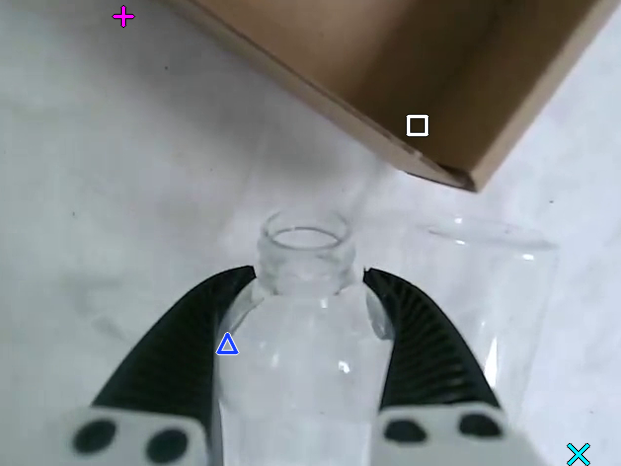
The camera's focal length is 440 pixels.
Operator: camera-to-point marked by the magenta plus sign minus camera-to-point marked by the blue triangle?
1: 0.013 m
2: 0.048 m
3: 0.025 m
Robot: 3
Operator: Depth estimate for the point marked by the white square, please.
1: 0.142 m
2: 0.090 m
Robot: 1
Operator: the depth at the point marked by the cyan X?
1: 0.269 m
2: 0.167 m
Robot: 2
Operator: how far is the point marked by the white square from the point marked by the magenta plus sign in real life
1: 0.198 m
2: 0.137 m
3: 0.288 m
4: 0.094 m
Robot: 4
